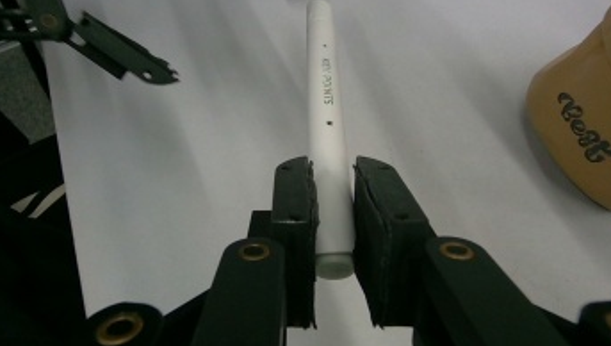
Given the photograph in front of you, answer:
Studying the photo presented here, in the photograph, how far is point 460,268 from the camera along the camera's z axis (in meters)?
0.06

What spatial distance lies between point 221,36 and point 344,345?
18.7 centimetres

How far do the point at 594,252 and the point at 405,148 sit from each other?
9.4 cm

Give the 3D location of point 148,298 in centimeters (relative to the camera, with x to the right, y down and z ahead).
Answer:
(-7.3, 5.8, 17.9)

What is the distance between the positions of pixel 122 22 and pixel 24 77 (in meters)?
1.19

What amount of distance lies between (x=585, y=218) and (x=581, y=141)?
0.132 feet

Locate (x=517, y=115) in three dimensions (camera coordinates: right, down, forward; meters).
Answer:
(0.110, -0.030, 0.202)

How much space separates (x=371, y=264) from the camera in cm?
7.7

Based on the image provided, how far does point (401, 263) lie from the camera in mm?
71

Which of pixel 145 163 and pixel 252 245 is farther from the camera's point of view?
pixel 145 163

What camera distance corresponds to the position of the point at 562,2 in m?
0.23

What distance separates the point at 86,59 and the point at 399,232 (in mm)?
244

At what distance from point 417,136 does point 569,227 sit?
3.13 inches

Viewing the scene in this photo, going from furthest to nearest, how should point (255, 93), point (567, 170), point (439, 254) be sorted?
1. point (255, 93)
2. point (567, 170)
3. point (439, 254)

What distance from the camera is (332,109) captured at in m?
0.10

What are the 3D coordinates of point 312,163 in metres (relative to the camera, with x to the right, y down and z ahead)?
(0.002, -0.003, 0.098)

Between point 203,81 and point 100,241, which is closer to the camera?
point 100,241

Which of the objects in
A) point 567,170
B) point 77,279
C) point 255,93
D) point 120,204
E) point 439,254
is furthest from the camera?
point 77,279

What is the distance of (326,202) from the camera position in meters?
0.09

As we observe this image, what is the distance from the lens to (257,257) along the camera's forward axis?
6.6 cm

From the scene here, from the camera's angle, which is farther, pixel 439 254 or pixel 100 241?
pixel 100 241

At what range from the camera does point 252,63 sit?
0.747ft

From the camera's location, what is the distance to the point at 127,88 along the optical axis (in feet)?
0.74
